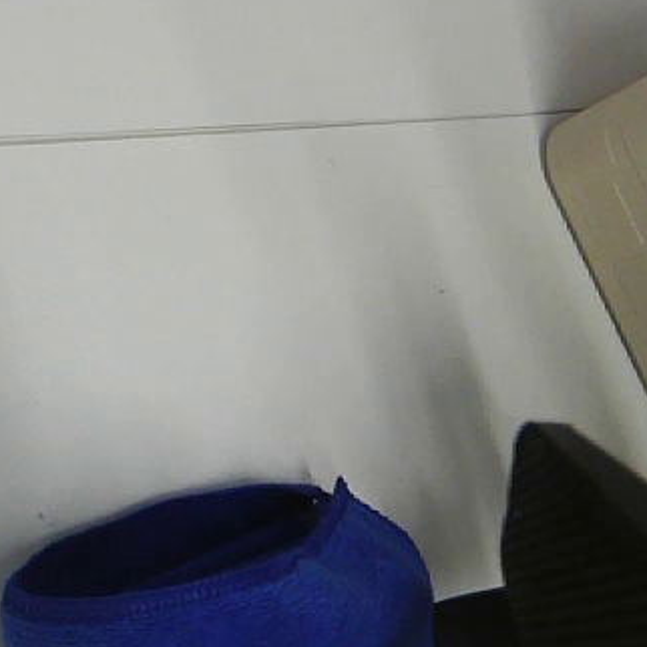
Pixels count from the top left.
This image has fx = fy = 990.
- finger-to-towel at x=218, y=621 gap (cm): 16.3
